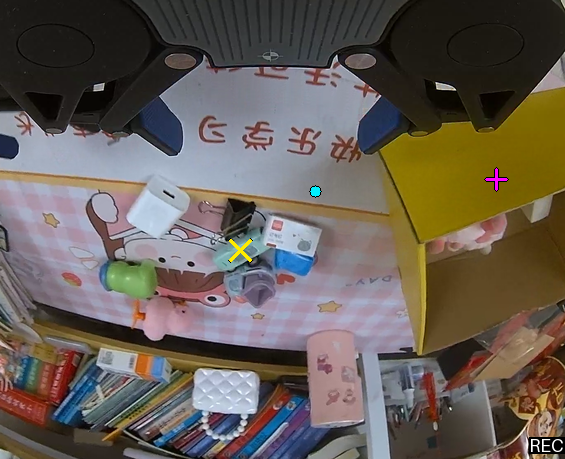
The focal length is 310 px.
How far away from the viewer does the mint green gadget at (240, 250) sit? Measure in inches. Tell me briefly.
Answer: The mint green gadget at (240, 250) sits about 12.5 inches away.
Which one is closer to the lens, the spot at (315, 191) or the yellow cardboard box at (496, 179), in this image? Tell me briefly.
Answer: That would be the yellow cardboard box at (496, 179).
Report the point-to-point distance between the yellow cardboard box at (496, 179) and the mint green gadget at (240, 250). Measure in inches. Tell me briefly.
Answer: Just about 9.7 inches.
